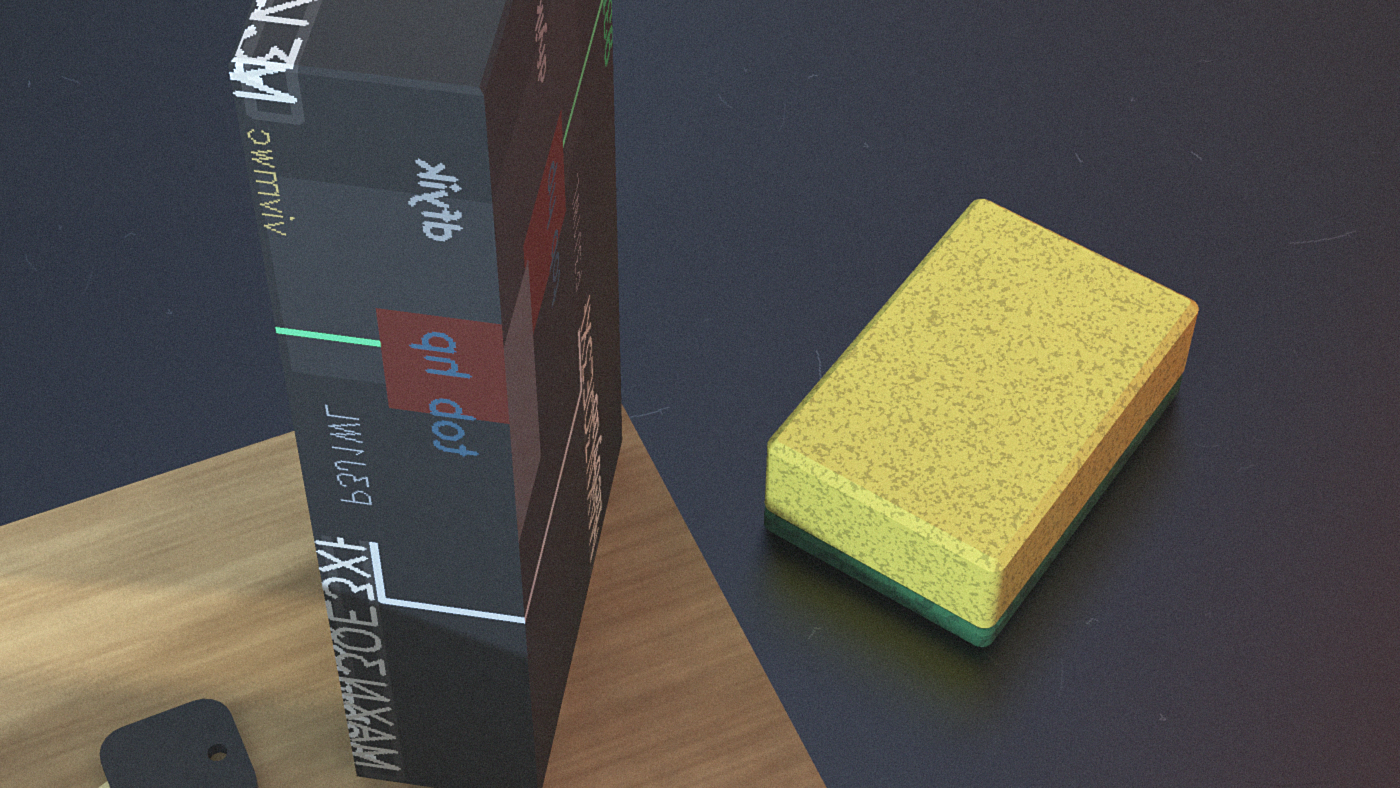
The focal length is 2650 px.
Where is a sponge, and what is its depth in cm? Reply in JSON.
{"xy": [977, 419], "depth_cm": 55.1}
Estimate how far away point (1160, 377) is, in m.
0.571
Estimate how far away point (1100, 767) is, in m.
0.534
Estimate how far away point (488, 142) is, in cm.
38.1
